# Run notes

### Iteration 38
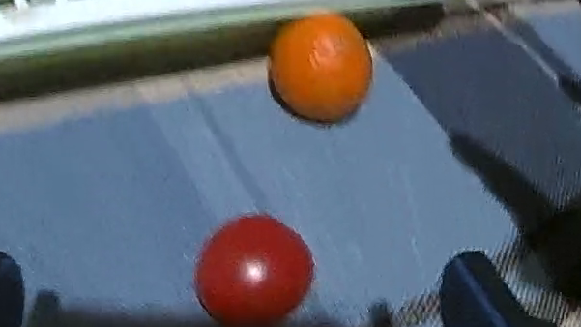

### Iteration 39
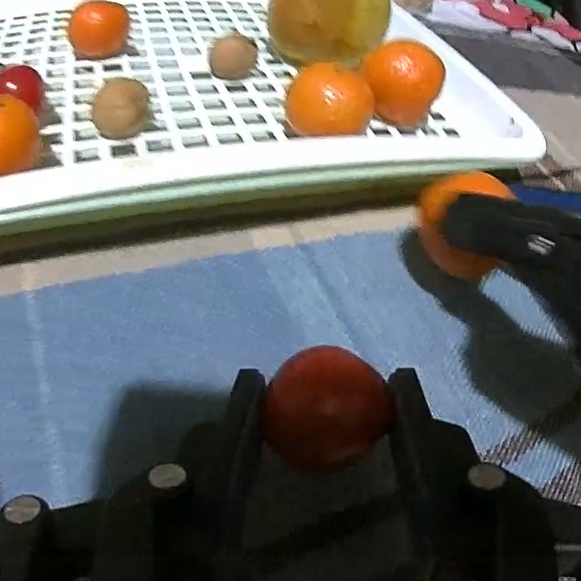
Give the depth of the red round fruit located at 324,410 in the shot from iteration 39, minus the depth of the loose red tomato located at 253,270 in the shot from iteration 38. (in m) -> -0.043 m
